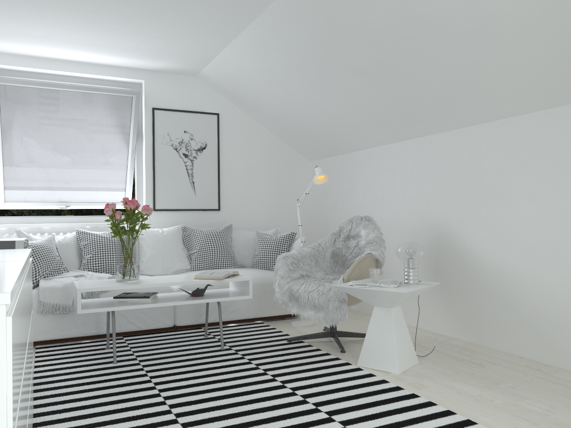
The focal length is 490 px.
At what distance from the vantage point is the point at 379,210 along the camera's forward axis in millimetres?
4724

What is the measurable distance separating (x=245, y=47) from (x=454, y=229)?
232cm

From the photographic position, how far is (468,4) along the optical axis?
270 cm

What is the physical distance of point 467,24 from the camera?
2.83 meters

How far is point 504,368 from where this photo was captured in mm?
3083

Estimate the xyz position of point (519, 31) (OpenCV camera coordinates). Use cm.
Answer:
(128, -99, 269)

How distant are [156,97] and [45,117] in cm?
109

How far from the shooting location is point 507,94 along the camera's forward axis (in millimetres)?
3194

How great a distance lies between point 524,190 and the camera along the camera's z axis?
329cm

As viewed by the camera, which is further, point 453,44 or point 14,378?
point 453,44

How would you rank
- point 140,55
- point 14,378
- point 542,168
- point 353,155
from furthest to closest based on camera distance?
point 353,155 → point 140,55 → point 542,168 → point 14,378

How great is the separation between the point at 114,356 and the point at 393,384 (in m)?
1.81

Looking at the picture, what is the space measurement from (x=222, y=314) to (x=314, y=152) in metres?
2.23

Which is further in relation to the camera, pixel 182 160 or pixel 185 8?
pixel 182 160

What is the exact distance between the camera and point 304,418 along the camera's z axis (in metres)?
2.35

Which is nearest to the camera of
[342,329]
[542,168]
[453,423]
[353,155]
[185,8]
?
[453,423]

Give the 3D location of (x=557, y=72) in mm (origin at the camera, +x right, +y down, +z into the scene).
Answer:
(1554, -808, 2827)

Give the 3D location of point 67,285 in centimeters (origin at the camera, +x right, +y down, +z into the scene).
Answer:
(-166, 55, 377)

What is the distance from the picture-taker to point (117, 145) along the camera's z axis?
5154 millimetres

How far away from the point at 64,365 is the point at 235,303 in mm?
1514

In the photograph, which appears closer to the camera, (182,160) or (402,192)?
(402,192)

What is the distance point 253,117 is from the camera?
5583 millimetres

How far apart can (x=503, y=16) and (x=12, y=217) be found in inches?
174
